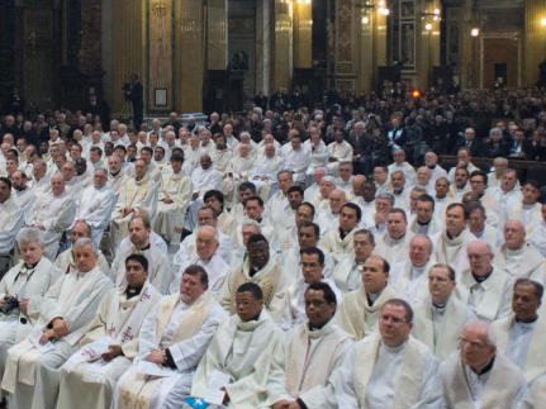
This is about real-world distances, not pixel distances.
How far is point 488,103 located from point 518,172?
30.4ft

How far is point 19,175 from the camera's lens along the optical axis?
363 inches

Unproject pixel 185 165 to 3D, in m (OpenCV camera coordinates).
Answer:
(-1.34, -0.60, 12.86)

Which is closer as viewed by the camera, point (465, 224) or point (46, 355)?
point (46, 355)

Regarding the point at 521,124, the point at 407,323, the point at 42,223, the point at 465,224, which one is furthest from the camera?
the point at 521,124

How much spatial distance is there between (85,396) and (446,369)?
85.0 inches

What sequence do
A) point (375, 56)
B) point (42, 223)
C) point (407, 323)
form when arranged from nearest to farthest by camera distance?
point (407, 323) → point (42, 223) → point (375, 56)

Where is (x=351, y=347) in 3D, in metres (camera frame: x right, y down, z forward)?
(0.42, 0.78, 4.90)

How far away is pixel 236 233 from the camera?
8.52 m

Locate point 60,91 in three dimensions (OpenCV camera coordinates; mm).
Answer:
(-4815, -2540, 18669)

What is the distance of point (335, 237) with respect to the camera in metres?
7.88

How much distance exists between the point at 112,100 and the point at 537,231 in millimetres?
10560

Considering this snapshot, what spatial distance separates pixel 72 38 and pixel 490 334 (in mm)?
15138

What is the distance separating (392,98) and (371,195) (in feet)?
48.8

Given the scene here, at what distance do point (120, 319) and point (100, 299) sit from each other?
0.30 m

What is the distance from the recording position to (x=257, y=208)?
8456mm

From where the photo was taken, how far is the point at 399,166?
1105 centimetres

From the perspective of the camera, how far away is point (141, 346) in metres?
5.41

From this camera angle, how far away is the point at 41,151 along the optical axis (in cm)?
1506

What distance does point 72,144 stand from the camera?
12.5m

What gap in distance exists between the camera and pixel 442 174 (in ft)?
35.8

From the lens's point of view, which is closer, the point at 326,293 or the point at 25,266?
the point at 326,293

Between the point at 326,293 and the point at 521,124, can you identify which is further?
the point at 521,124
